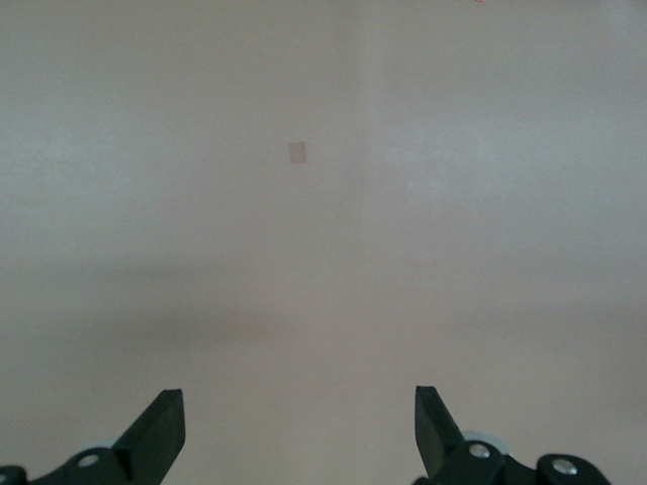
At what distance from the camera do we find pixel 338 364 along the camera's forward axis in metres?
0.61

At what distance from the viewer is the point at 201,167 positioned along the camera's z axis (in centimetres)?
56.4

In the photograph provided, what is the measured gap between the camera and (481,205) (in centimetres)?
59.2

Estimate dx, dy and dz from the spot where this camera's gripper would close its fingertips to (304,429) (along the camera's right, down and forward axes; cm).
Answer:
(-2.4, 22.7, 45.2)

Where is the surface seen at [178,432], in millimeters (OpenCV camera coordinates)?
(-55, 70, 145)

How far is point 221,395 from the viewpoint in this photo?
0.60 m

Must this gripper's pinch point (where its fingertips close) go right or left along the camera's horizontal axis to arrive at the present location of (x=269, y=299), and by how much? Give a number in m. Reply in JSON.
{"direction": "left", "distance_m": 0.076}

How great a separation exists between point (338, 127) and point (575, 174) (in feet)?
1.22

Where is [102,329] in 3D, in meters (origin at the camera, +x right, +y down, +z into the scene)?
(-0.335, 0.124, 0.582)

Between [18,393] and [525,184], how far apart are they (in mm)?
828

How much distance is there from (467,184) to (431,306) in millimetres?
194

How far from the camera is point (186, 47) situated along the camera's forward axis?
1.788ft

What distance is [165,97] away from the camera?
55.1 centimetres

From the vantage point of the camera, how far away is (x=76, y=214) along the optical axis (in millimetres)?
562

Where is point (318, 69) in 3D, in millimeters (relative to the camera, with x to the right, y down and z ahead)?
(-11, -254, 558)

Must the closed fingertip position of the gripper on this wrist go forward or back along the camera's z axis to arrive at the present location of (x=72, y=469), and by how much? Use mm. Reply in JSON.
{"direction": "back", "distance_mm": 64}

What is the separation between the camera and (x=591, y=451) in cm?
64.7

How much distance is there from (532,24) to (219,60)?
45.5cm

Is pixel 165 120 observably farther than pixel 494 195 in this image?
No

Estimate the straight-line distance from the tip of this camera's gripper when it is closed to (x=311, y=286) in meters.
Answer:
0.43

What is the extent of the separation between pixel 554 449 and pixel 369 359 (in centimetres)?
35.1

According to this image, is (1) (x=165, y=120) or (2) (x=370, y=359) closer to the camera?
(1) (x=165, y=120)

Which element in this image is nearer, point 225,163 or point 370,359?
point 225,163

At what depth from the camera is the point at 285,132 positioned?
1.855 ft

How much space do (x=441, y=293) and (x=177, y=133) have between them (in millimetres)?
457
